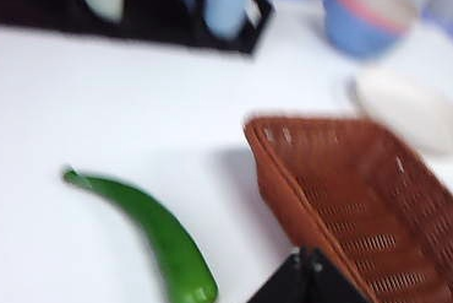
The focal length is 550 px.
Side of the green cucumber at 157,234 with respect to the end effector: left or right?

left

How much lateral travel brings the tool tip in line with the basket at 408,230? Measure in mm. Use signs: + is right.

98

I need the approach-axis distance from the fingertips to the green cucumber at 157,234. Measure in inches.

9.4

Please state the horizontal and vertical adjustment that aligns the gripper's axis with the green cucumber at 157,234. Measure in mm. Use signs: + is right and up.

[-107, -122]

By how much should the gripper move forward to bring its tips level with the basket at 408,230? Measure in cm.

36.2

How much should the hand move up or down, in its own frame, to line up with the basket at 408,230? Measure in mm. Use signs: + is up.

-183

